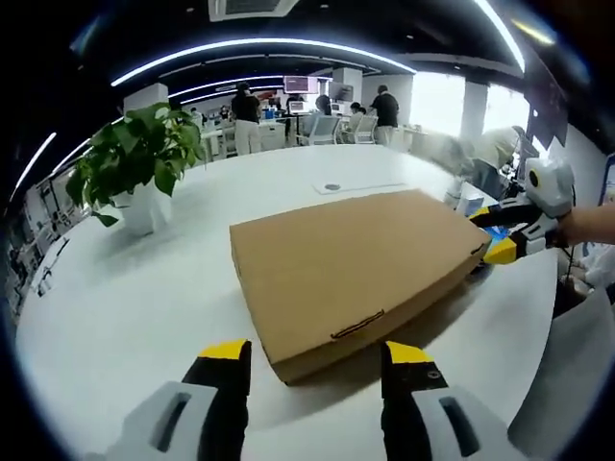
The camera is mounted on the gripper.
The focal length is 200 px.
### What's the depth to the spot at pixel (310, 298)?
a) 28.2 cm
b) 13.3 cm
b) 13.3 cm

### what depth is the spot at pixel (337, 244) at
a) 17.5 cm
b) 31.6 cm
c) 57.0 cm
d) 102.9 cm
a) 17.5 cm

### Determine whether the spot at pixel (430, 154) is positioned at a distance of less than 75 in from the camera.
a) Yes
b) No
b) No

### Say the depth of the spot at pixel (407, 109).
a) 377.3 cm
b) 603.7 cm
a) 377.3 cm

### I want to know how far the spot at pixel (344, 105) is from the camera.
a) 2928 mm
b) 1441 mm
a) 2928 mm

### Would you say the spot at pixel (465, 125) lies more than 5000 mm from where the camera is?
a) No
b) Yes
a) No

